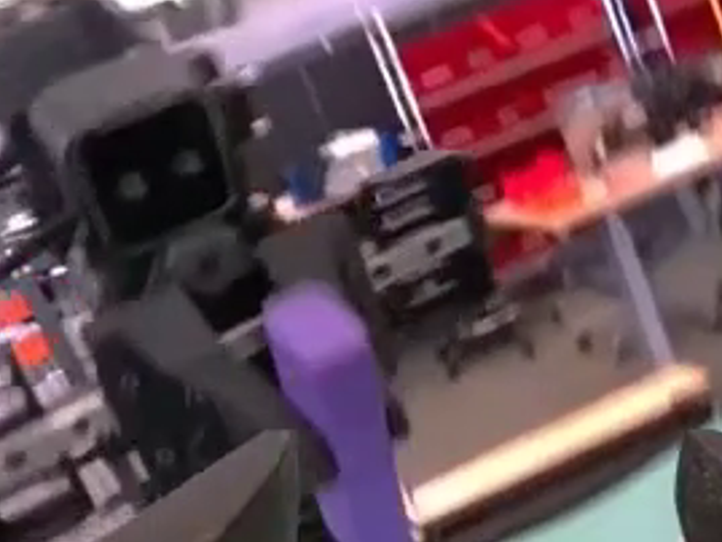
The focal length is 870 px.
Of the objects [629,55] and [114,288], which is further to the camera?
[629,55]

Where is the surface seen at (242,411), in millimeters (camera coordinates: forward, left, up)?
(216, 29, -35)

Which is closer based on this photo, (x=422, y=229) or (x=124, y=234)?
(x=124, y=234)

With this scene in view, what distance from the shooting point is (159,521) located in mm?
78

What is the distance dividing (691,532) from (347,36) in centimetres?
433.7

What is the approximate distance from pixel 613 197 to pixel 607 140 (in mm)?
269

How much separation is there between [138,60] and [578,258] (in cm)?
355.2

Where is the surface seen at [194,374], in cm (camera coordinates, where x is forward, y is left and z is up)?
(22.7, 4.3, -2.7)

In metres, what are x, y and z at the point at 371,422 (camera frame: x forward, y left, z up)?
(0.193, -0.003, -0.034)

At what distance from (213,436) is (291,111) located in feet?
13.20

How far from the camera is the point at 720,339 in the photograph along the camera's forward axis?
3059mm

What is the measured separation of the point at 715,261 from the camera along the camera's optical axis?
383.0 centimetres

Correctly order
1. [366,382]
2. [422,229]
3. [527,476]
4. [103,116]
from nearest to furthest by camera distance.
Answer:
[366,382]
[103,116]
[422,229]
[527,476]

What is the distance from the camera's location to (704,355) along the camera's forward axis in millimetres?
2989

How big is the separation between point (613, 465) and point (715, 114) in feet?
7.27

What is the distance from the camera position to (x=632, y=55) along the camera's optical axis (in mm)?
3963

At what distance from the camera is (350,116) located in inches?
163.03

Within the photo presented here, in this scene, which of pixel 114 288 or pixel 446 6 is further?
pixel 446 6

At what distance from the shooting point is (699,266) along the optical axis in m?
3.85

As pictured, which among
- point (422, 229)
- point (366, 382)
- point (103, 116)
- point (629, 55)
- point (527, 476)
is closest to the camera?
point (366, 382)

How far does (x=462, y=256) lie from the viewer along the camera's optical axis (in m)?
0.30

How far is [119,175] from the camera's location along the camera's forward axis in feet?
0.84

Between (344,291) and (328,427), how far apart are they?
0.213 ft
